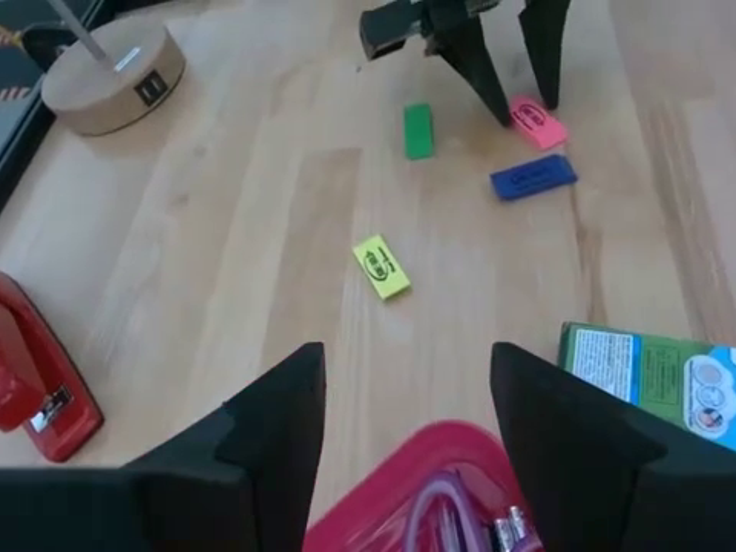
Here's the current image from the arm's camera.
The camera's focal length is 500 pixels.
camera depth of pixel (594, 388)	82 mm.
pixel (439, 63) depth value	399 mm.
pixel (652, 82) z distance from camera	332 mm.
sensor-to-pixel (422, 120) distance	367 mm.
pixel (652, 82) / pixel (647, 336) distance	203 mm.
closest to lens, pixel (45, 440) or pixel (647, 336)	Pixel (647, 336).
